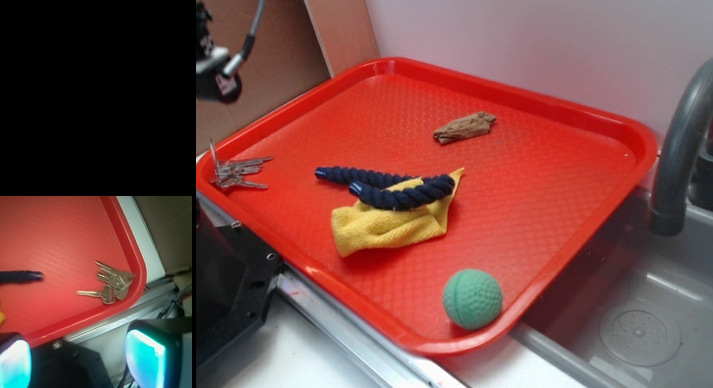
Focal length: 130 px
What's the depth of the silver keys at <112, 285> in this frame? Round it. Tell me briefly.
=> 21 cm, roughly.
Depth of the tray at <134, 256> from the viewer? Round it. Tell me briefly.
=> Estimated at 20 cm.
How far does the camera sit from the spot at <67, 207>? Round it. Tell me briefly.
=> The depth is 21 cm.
Estimate how far the spot at <127, 265> lies from the silver keys at <112, 285> in the physical scene. Round it. Tell me briefly.
=> Around 4 cm.
